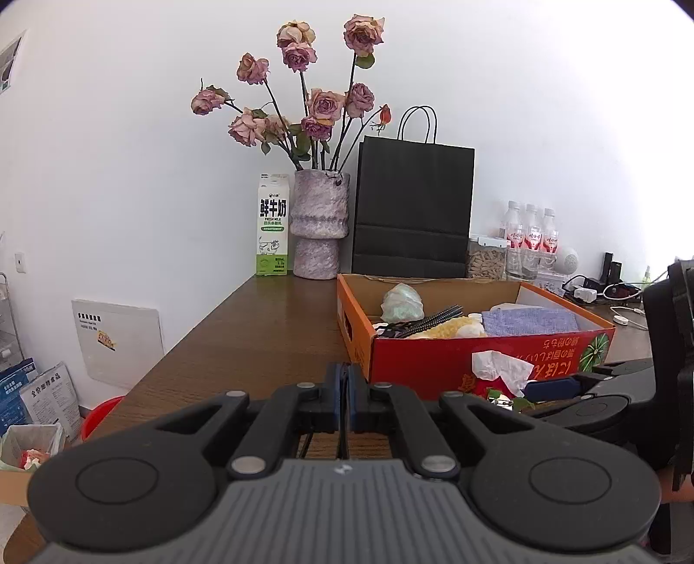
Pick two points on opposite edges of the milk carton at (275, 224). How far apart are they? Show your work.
Real size ≈ 7.1 cm
Edge pixels: (257, 224), (288, 224)
Size in pixels = 288 - 257 = 31 px
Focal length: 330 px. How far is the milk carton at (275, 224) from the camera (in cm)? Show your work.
Distance = focal length · real size / size in pixels = 330 · 7.1 / 31 = 75.6 cm
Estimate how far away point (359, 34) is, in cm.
41.7
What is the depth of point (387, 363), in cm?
26.0
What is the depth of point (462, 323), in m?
0.29
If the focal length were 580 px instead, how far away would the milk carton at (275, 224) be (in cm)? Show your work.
Distance = focal length · real size / size in pixels = 580 · 7.1 / 31 = 132.8 cm
